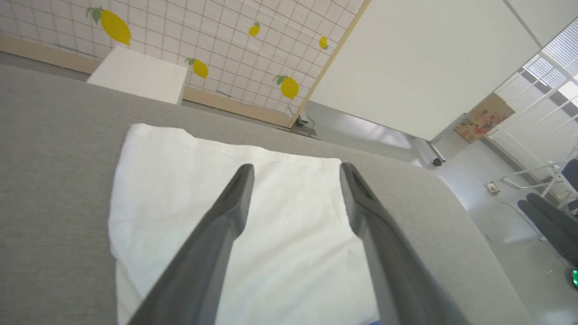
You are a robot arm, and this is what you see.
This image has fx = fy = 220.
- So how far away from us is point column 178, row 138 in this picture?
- Approximately 0.294 metres
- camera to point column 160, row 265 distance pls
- Approximately 0.196 metres
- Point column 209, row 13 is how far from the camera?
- Approximately 0.668 metres
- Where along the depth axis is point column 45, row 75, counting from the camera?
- Approximately 0.290 metres
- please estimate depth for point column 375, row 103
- Approximately 1.267 metres
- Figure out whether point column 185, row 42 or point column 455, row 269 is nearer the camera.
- Point column 455, row 269
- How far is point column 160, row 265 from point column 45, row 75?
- Approximately 0.319 metres
